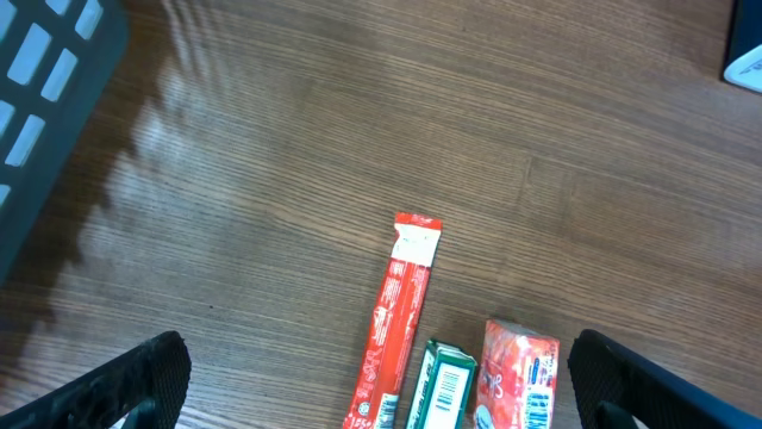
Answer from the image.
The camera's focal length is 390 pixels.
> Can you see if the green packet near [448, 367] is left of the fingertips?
no
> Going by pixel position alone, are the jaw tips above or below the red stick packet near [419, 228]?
below
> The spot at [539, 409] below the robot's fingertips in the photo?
yes
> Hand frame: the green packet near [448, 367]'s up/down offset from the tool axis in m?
0.106 metres down
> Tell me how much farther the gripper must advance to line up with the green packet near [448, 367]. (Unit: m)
0.092 metres
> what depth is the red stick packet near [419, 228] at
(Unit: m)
0.254 metres
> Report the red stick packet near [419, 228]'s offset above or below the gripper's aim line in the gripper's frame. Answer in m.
0.047 metres down
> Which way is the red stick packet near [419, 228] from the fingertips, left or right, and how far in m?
0.025 metres right
